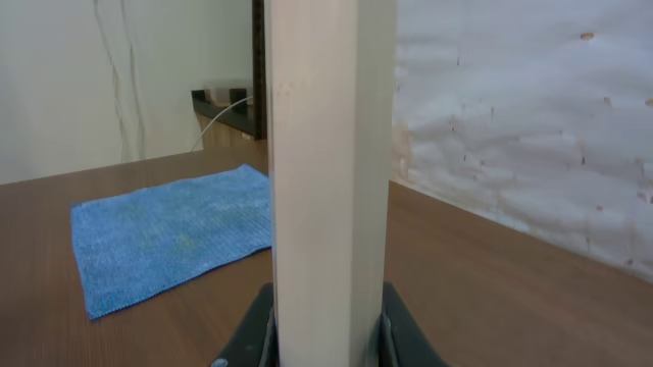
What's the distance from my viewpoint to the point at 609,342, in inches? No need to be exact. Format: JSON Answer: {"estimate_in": 11}
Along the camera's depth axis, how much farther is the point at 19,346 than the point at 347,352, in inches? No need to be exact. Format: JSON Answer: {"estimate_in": 8}
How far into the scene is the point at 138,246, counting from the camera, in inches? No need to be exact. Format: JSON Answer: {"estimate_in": 16}
